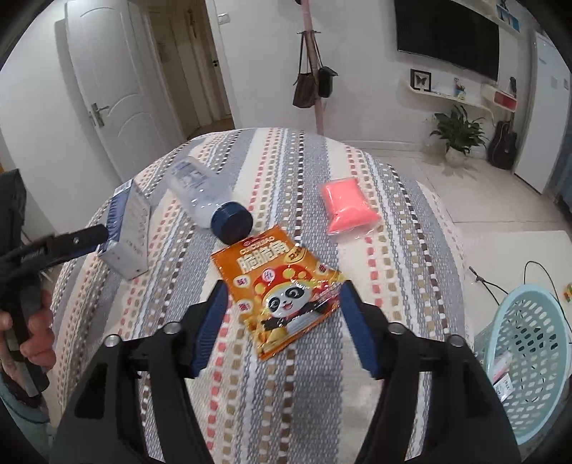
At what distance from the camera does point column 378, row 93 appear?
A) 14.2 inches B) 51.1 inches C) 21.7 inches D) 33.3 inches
B

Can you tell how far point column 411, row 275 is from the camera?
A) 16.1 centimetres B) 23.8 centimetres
A

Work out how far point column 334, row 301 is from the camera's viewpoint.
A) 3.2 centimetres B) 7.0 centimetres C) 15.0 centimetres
C

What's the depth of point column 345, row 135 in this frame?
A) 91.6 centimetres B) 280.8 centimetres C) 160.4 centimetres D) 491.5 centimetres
C

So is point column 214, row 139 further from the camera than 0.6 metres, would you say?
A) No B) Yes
A

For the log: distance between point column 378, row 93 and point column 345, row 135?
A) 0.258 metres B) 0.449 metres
B

